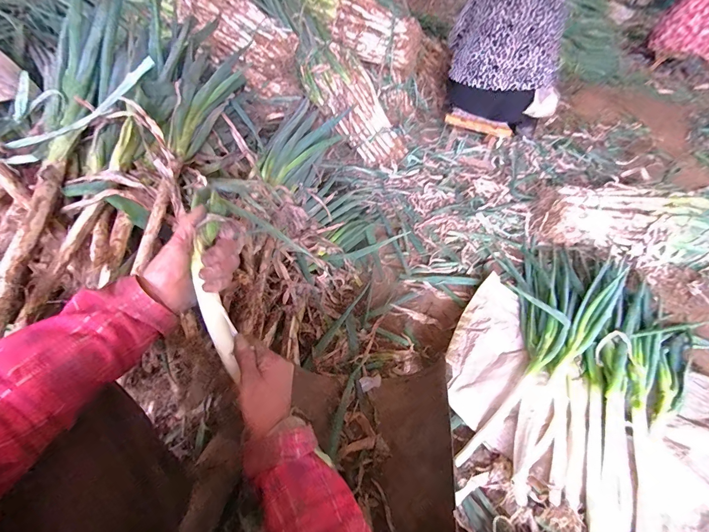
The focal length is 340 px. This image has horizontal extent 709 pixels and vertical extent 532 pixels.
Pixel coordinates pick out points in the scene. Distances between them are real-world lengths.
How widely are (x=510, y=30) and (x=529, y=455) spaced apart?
1411 mm

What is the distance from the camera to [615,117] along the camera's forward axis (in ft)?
6.770

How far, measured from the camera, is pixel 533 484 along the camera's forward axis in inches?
28.93

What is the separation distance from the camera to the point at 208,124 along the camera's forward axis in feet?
2.609

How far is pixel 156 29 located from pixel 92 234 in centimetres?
52.4

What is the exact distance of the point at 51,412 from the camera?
29.8cm

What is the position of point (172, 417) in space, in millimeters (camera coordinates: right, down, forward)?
(-390, 326, 739)

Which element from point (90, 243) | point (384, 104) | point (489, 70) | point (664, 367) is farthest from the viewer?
point (384, 104)

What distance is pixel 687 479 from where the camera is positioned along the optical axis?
755 mm

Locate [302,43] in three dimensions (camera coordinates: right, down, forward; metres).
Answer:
(-0.199, -0.858, 1.326)

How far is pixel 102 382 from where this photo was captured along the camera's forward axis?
0.342 m

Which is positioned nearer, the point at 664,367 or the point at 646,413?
the point at 646,413

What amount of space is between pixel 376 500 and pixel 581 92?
268.2cm

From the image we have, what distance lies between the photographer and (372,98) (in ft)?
4.768

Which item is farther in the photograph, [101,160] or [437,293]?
[437,293]

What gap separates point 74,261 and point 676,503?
1.250 m

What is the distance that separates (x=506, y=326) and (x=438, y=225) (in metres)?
0.433

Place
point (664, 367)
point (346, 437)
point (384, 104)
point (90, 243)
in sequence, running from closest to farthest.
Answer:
1. point (90, 243)
2. point (346, 437)
3. point (664, 367)
4. point (384, 104)

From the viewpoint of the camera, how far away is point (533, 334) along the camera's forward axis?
961mm

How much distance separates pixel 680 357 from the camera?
97.8 cm

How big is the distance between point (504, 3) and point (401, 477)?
161.0cm

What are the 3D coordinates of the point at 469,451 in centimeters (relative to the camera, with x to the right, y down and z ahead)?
(25.9, 41.7, 77.3)

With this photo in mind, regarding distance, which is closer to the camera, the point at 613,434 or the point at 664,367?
the point at 613,434
